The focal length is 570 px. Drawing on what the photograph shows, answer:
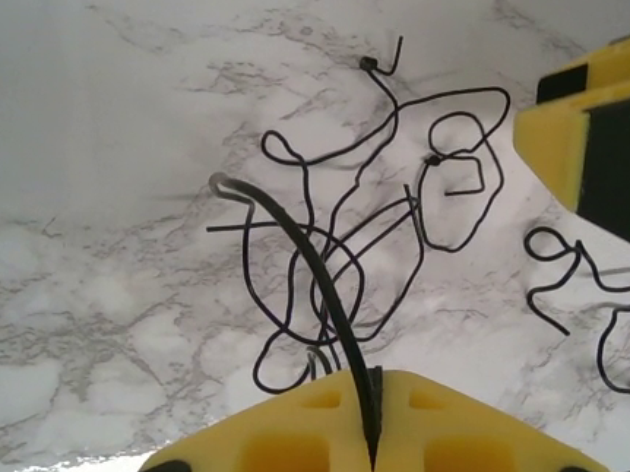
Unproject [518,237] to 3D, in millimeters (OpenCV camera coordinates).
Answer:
(106, 1, 290)

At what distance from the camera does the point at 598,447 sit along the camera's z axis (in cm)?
31.0

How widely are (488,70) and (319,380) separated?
0.793 ft

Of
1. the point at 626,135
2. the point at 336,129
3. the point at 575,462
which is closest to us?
the point at 575,462

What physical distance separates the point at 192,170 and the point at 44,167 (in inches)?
2.06

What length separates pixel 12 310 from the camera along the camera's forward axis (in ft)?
0.70

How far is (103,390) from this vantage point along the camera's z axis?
22.2 cm

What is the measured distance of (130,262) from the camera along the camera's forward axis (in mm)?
226

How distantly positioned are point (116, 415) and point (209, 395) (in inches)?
1.38

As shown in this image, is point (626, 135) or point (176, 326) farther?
point (176, 326)

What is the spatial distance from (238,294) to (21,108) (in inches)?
4.15

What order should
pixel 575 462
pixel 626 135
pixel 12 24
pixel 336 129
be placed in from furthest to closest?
pixel 336 129 → pixel 12 24 → pixel 626 135 → pixel 575 462

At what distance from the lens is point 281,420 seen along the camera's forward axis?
0.247 ft

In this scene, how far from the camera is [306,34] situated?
0.25m

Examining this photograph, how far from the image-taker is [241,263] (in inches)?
9.47

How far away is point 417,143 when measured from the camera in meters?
0.27

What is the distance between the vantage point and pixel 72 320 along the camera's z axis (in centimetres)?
21.9

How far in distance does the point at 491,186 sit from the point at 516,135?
0.09 meters

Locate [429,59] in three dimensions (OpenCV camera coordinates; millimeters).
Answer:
(56, -86, 272)

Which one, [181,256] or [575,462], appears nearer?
[575,462]

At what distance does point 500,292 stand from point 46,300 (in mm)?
205

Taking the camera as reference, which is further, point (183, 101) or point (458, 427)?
point (183, 101)

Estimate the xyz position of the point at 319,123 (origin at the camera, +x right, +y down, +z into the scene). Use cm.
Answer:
(0.2, -5.0, 25.2)
